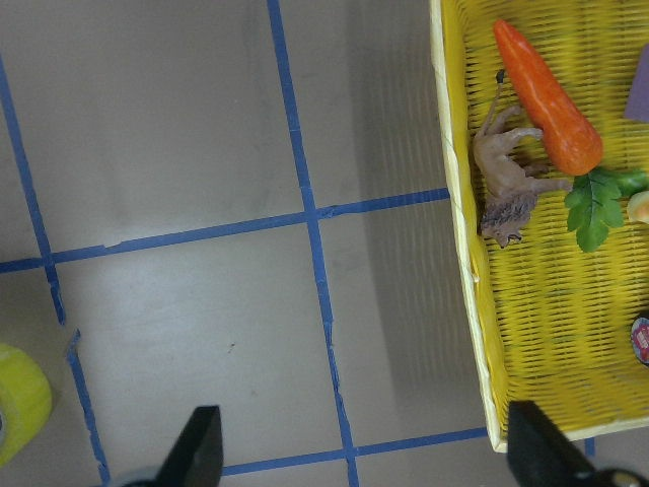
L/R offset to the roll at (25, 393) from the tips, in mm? Maybe 290 millimetres left.
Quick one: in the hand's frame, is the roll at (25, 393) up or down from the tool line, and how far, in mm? Move the gripper 110 millimetres down.
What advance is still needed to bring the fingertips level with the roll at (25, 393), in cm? Approximately 26.0 centimetres.
